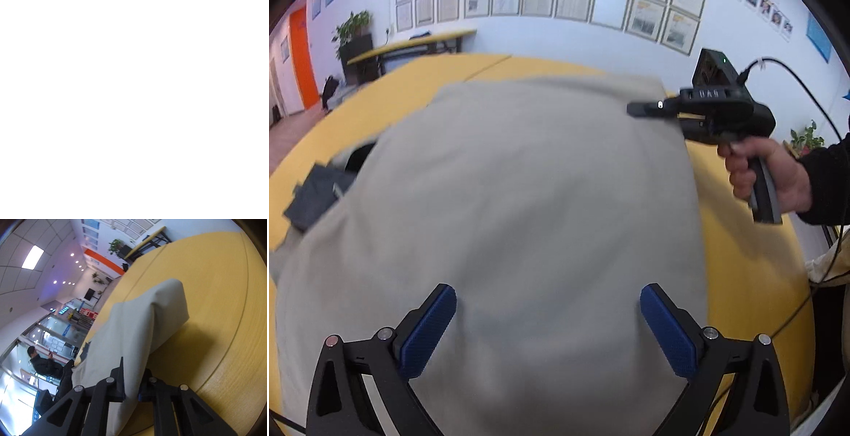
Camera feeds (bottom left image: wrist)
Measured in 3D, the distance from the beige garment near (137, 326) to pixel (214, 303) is 11 centimeters.
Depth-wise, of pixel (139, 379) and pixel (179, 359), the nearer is pixel (139, 379).
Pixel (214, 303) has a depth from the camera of 9 centimeters.
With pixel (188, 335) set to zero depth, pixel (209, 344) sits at -3 centimeters.
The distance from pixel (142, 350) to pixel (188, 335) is 7 centimeters.
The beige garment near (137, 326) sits 9 centimeters from the camera.
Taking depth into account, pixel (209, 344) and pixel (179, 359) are 4 centimeters apart.
